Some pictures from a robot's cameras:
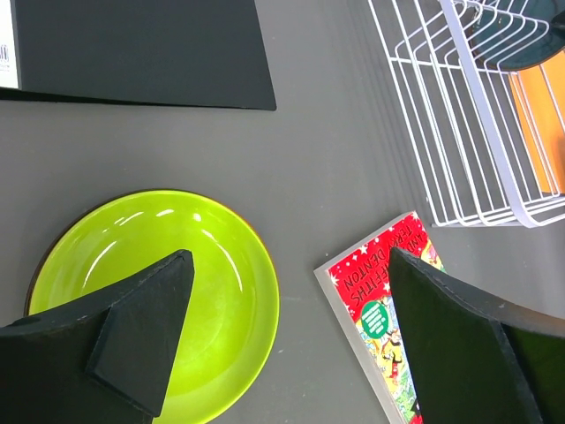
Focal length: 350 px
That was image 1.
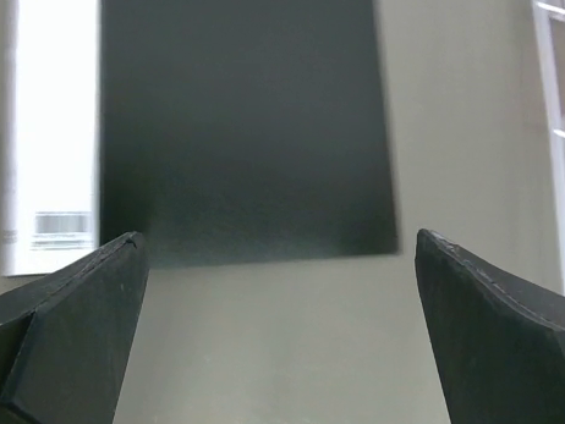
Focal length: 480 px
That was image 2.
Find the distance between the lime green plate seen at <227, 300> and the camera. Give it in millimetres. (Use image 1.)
256 mm
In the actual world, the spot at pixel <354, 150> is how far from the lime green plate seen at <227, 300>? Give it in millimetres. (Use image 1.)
202 mm
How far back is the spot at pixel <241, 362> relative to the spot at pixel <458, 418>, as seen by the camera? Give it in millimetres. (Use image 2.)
165 mm
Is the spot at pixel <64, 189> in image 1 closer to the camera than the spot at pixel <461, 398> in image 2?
no
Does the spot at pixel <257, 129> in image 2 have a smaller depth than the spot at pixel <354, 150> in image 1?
yes
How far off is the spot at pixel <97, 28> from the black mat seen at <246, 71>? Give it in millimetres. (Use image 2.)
91 mm
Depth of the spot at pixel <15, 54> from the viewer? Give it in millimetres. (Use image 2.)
244 mm
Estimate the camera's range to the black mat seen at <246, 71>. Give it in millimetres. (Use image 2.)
297 mm
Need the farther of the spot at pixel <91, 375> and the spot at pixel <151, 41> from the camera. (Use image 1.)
the spot at pixel <151, 41>
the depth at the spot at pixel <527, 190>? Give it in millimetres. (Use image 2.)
380 mm
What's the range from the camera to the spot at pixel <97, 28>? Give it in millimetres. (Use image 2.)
260 mm
